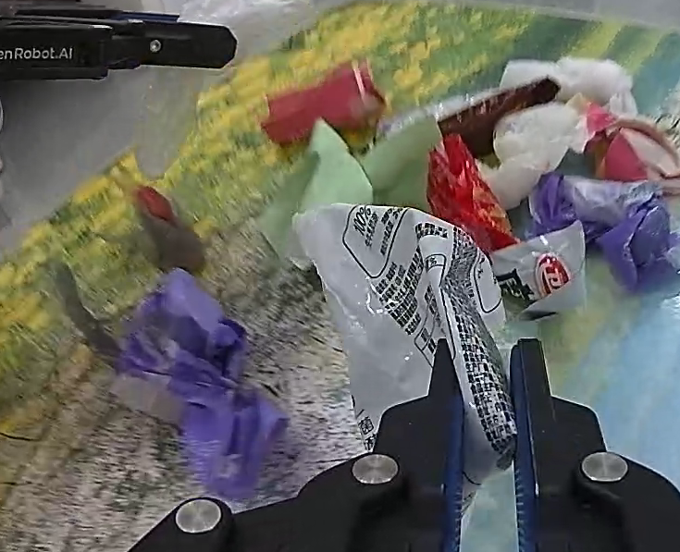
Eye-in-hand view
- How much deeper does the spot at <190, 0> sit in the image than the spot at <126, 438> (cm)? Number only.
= 169.2
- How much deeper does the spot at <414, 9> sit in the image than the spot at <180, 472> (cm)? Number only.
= 25.1
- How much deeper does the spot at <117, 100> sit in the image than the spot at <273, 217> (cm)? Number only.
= 162.8
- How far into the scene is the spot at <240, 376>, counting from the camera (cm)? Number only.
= 24.1
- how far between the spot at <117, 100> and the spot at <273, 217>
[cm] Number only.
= 190.9
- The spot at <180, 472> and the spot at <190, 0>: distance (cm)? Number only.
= 209.8
